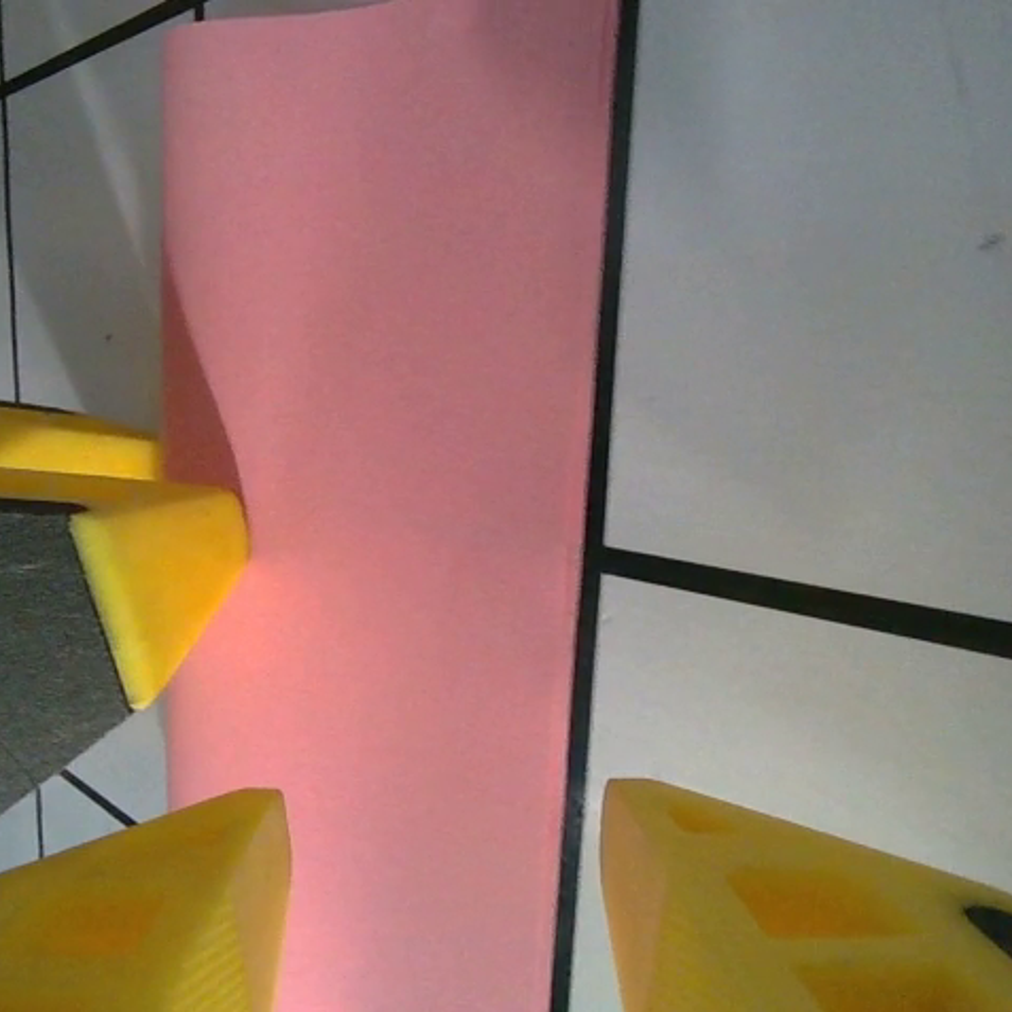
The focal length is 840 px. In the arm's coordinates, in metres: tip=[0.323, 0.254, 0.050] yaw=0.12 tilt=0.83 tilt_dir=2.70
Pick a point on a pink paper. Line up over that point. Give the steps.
Pink paper: at (387, 170)
Spot straight below the gripper: (621, 740)
Error right in the picture ≈ -0.039 m
Error up in the picture ≈ 0.090 m
Picture right, in the arm's axes = (cos(yaw), sin(yaw)) = (cos(0.12), sin(0.12)) = (0.993, 0.120)
Picture up, in the arm's axes = (-sin(yaw), cos(yaw)) = (-0.120, 0.993)
Move = error right · picture right + error up · picture up = -0.039 · (0.993, 0.120) + 0.090 · (-0.120, 0.993) = (-0.050, 0.085) m
Target = tip + move = (0.323, 0.254) + (-0.050, 0.085) = (0.273, 0.339) m
Length of the move = √((-0.050)² + 0.085²) = 0.099 m
Lined up to begin with (within 0.02 m)? 0.099 ≥ 0.02, so no
